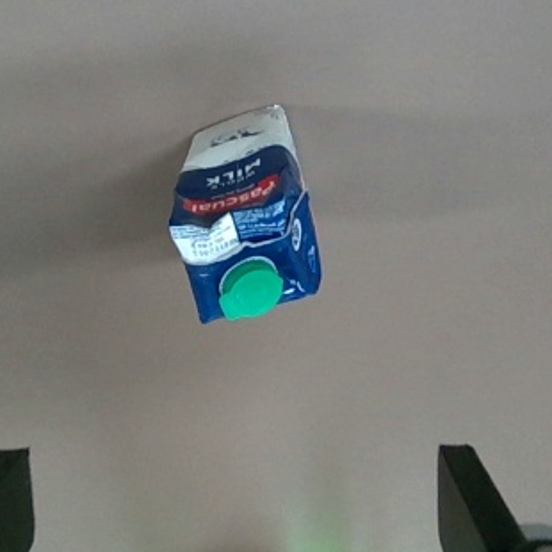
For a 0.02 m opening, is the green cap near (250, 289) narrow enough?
No

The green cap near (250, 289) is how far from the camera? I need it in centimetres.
It's 36.4 cm away.

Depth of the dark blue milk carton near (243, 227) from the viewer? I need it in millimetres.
I'd estimate 356 mm.

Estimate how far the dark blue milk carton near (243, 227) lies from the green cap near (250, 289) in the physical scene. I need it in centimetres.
Best guess: 3.4 cm.

